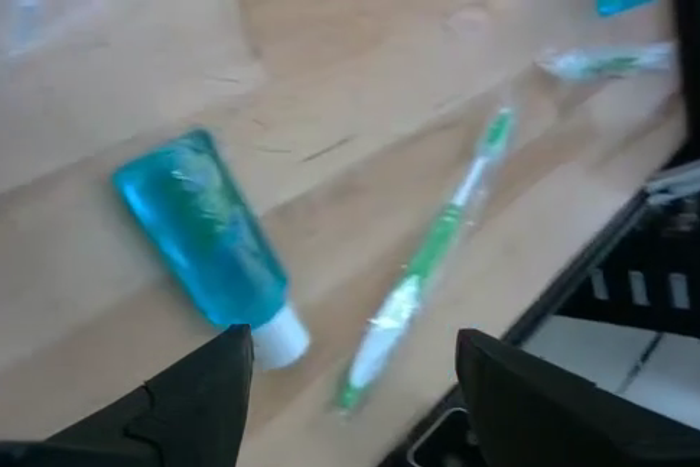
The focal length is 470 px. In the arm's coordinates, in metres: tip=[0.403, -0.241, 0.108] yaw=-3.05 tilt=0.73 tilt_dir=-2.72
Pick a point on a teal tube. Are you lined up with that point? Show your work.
Teal tube: pixel (204, 233)
Where the gripper would land if lowered straight down: (209, 299)
Gap right in the image ~ -0.003 m
Gap up in the image ~ 0.023 m
Image right, in the arm's axes = (cos(yaw), sin(yaw)) = (cos(-3.05), sin(-3.05)) = (-0.996, -0.091)
Image up, in the arm's axes = (-sin(yaw), cos(yaw)) = (0.091, -0.996)
Move = gap right * image right + gap up * image up = -0.003 * (-0.996, -0.091) + 0.023 * (0.091, -0.996) = (0.005, -0.023) m
Target = tip + move = (0.403, -0.241) + (0.005, -0.023) = (0.408, -0.264) m
Length of the move = sqrt(0.005**2 + (-0.023)**2) = 0.024 m
Lined up (within 0.02 m)? 0.024 >= 0.02, so no
